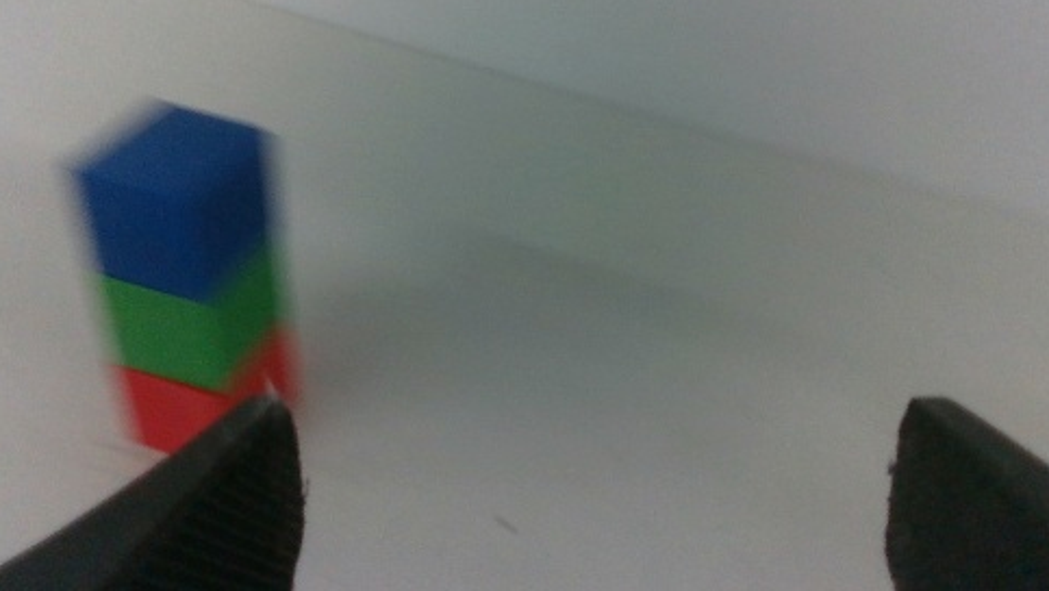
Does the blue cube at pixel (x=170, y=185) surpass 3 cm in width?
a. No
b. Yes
b
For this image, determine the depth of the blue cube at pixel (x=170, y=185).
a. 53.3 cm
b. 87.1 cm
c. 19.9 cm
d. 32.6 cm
d
